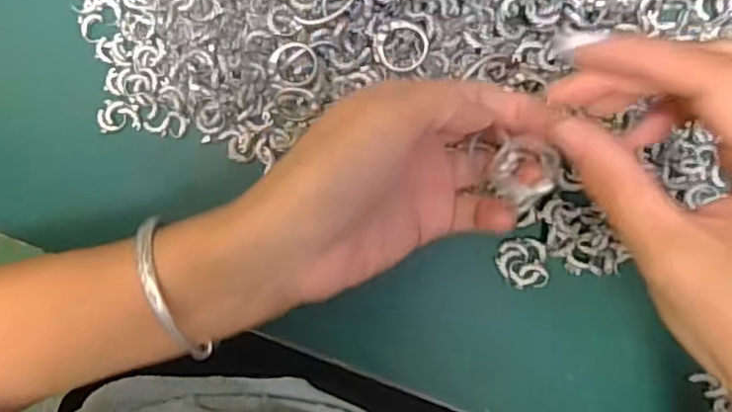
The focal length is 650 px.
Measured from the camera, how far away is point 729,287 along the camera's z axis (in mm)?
221

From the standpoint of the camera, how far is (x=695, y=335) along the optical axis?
0.759ft

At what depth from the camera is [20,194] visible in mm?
314

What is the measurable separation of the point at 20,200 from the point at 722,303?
0.992 feet

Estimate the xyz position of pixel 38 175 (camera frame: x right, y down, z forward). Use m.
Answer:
(-0.176, -0.017, 0.317)

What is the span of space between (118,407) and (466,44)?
33.3 centimetres

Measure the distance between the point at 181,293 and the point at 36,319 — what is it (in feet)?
0.25

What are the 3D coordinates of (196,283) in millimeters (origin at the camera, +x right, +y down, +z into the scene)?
(-64, 29, 235)

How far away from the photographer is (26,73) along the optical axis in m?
0.31

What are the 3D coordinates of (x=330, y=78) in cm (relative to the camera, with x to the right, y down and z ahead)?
(-1.9, -6.1, 31.2)

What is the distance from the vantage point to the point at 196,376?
17.41 inches

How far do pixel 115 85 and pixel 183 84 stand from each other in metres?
0.04

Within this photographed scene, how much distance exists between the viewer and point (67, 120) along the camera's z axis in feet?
1.04

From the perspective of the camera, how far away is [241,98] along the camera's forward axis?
1.012 feet

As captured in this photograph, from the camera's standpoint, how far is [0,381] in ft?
0.84

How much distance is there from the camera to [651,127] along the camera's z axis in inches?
10.31

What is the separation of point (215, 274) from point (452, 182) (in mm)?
107
